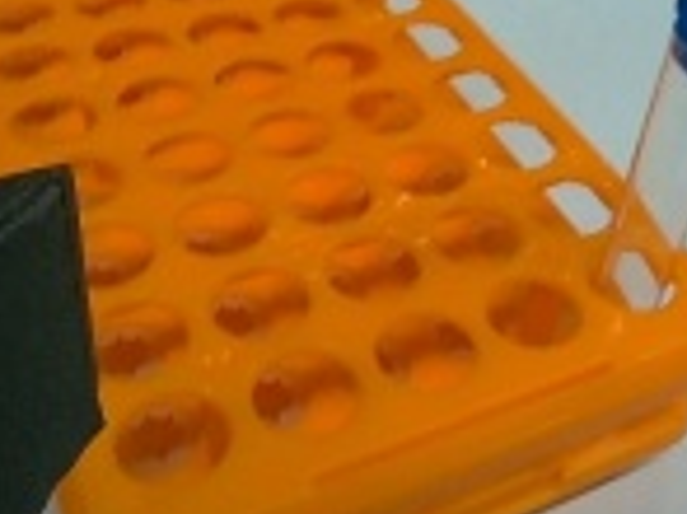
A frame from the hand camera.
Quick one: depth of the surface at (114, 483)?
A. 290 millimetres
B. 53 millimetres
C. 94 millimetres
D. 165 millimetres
D
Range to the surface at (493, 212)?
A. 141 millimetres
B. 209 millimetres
B
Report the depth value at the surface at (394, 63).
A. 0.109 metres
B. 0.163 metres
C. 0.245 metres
C
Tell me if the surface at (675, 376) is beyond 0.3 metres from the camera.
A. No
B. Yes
A
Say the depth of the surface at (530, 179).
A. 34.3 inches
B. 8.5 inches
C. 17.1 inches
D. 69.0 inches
B
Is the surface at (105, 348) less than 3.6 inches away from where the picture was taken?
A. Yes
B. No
B
